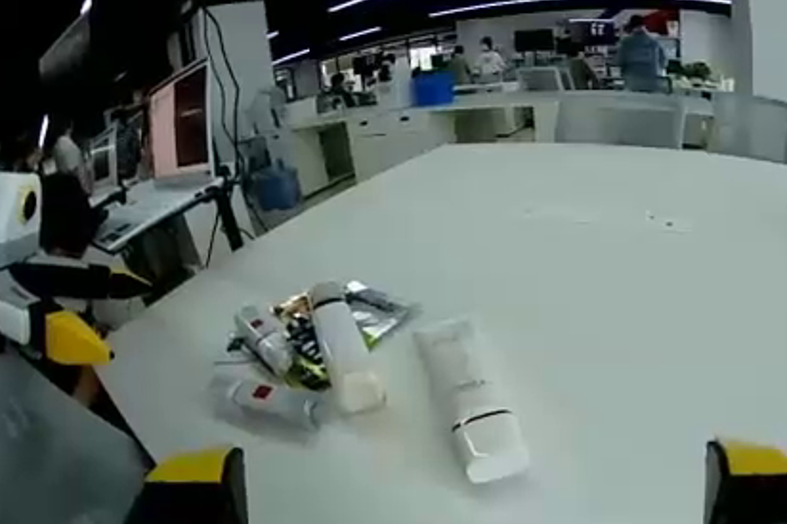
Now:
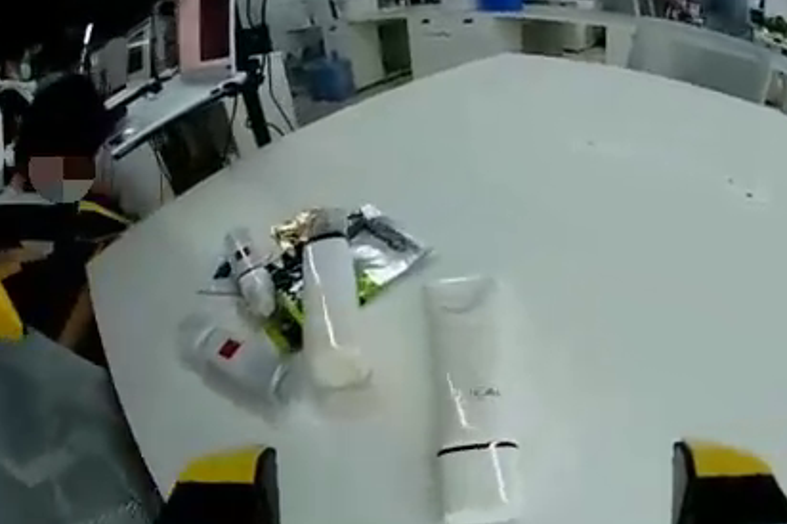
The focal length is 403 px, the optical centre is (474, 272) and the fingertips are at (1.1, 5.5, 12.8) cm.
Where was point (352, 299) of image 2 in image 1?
[361, 343]
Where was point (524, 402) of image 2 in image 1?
[518, 406]
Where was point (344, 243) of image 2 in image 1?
[345, 305]
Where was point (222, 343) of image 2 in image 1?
[254, 388]
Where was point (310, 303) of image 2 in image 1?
[328, 348]
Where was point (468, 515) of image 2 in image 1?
[487, 470]
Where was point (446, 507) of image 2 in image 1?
[470, 465]
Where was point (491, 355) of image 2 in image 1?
[480, 367]
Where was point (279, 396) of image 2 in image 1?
[313, 421]
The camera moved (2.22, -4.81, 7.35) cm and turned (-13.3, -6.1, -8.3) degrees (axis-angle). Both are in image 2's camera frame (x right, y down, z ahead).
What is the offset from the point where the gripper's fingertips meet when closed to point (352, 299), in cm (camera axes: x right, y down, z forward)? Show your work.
Match in image 1: (361, 343)
Lens distortion: small
Without the rotation = (361, 343) rotated by (13.3, 6.1, 8.3) degrees = (405, 235)
Disparity in y = 235 − 299 = -64 px
Pixels from centre = 235 − 272 = -37 px
Depth = (focal length × move down − pixels from centre × move ahead) ÷ disparity = (403 × (-4.81) − (-37) × 7.35) ÷ (-64) = (-1938.43 − (-271.95)) ÷ (-64) = -1666.48 ÷ (-64) = 26.0 cm
Right of the camera ≈ -8.2 cm
Down from the camera ≈ 1.8 cm
From the fingertips = (right, down, depth) − fingertips = (-8.2, 1.8, 26.0) − (1.1, 5.5, 12.8) = (-9.3, -3.7, 13.2) cm
Between the fingers? no
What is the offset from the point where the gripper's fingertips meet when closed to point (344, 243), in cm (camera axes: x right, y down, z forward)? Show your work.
Match in image 1: (345, 305)
Lens distortion: small
Without the rotation = (345, 305) rotated by (13.3, 6.1, 8.3) degrees = (393, 196)
Disparity in x = 393 − 344 = 49 px
Pixels from centre = 393 − 474 = -81 px
Depth = (focal length × move right − pixels from centre × move ahead) ÷ disparity = (403 × 2.22 − (-81) × 7.35) ÷ 49 = (894.66 − (-595.35)) ÷ 49 = 1490.01 ÷ 49 = 30.4 cm
Right of the camera ≈ -10.2 cm
Down from the camera ≈ -2.3 cm
From the fingertips = (right, down, depth) − fingertips = (-10.2, -2.3, 30.4) − (1.1, 5.5, 12.8) = (-11.3, -7.8, 17.6) cm
Between the fingers? no
